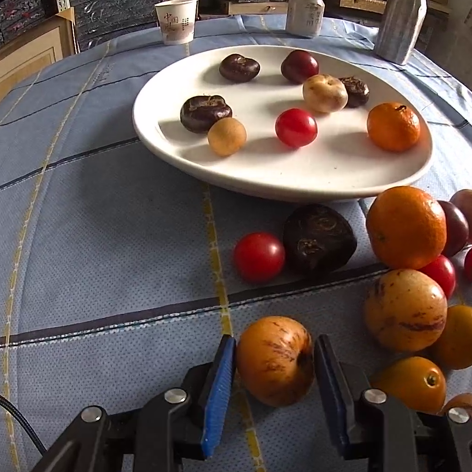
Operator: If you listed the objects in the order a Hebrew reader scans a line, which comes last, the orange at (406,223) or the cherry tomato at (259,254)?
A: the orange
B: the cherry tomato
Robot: B
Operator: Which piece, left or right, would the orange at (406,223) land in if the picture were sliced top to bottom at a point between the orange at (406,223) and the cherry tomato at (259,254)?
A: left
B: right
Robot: B
